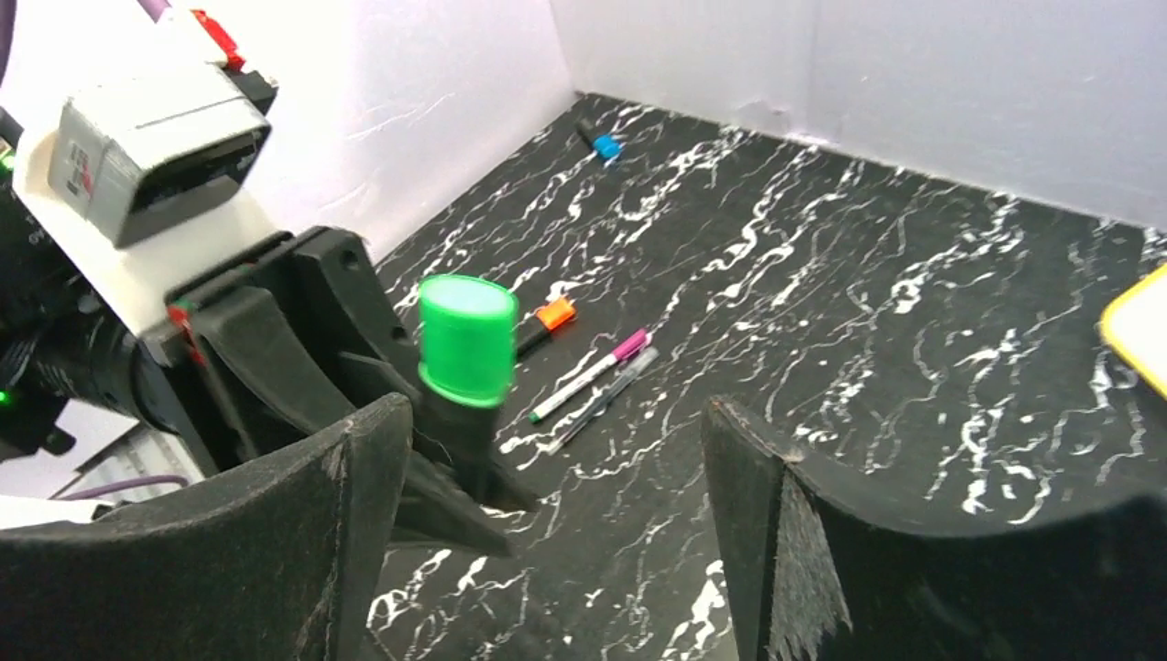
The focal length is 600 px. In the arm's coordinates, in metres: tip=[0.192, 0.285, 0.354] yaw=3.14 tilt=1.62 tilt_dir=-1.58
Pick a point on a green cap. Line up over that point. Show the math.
Green cap: pixel (468, 306)
Spot straight below the gripper: below the picture
Error right in the picture ≈ -0.018 m
Error up in the picture ≈ 0.023 m
Picture right, in the arm's axes = (cos(yaw), sin(yaw)) = (cos(3.14), sin(3.14)) = (-1.000, 0.002)
Picture up, in the arm's axes = (-sin(yaw), cos(yaw)) = (-0.002, -1.000)
Move = error right * picture right + error up * picture up = -0.018 * (-1.000, 0.002) + 0.023 * (-0.002, -1.000) = (0.018, -0.023) m
Goal = tip + move = (0.192, 0.285) + (0.018, -0.023) = (0.210, 0.262) m
Length of the move = sqrt(0.018^2 + (-0.023)^2) = 0.029 m
Lined up to begin with (within 0.02 m)? 0.029 >= 0.02, so no
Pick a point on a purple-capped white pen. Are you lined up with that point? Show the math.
Purple-capped white pen: pixel (637, 340)
Spot straight below the gripper: below the picture
Error right in the picture ≈ -0.013 m
Error up in the picture ≈ 0.308 m
Picture right, in the arm's axes = (cos(yaw), sin(yaw)) = (cos(3.14), sin(3.14)) = (-1.000, 0.002)
Picture up, in the arm's axes = (-sin(yaw), cos(yaw)) = (-0.002, -1.000)
Move = error right * picture right + error up * picture up = -0.013 * (-1.000, 0.002) + 0.308 * (-0.002, -1.000) = (0.012, -0.308) m
Goal = tip + move = (0.192, 0.285) + (0.012, -0.308) = (0.204, -0.023) m
Length of the move = sqrt(0.012^2 + (-0.308)^2) = 0.308 m
Lined up (within 0.02 m)? 0.308 >= 0.02, so no
